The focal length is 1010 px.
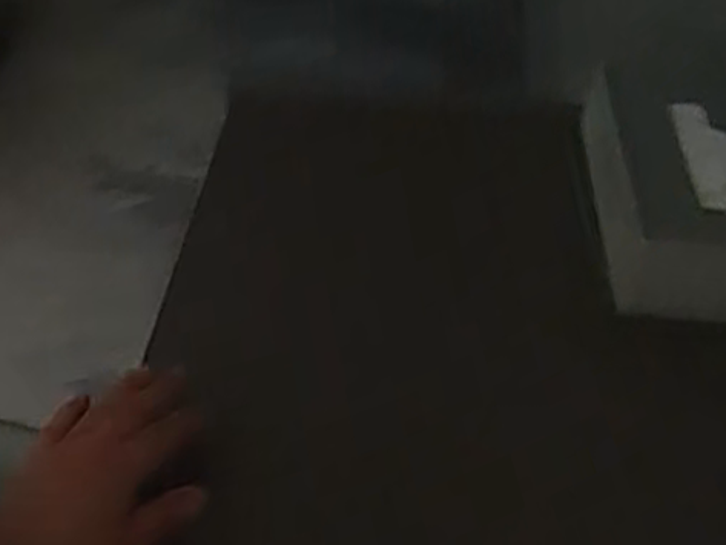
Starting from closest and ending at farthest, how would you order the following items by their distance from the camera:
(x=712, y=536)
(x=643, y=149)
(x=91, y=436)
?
(x=91, y=436) < (x=712, y=536) < (x=643, y=149)

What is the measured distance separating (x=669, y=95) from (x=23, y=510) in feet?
1.67

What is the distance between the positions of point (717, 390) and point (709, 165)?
5.79 inches

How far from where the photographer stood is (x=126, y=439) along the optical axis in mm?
510

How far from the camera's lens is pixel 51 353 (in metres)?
1.68

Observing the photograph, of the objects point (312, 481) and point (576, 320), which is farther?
point (576, 320)

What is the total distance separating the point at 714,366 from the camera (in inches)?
24.66

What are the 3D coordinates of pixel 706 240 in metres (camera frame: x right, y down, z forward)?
(0.217, -0.020, 0.637)

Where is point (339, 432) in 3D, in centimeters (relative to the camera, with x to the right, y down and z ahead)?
(-1.2, 8.4, 53.3)

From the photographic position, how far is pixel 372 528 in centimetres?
54.9

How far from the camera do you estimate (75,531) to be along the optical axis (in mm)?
474

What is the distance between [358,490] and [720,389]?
242mm

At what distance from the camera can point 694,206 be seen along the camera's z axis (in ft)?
2.11

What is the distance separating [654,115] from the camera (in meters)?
0.70

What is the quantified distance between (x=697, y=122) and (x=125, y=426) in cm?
43.9

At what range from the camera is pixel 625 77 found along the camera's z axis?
2.349 ft

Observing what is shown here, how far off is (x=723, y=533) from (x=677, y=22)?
355 mm

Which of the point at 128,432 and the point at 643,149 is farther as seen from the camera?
the point at 643,149

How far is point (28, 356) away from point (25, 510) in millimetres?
1277

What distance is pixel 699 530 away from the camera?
2.015ft

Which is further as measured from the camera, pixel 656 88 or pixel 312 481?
pixel 656 88

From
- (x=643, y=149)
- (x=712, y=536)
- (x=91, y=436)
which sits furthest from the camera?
(x=643, y=149)

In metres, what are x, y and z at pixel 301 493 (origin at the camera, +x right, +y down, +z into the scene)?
(-0.032, 0.115, 0.524)
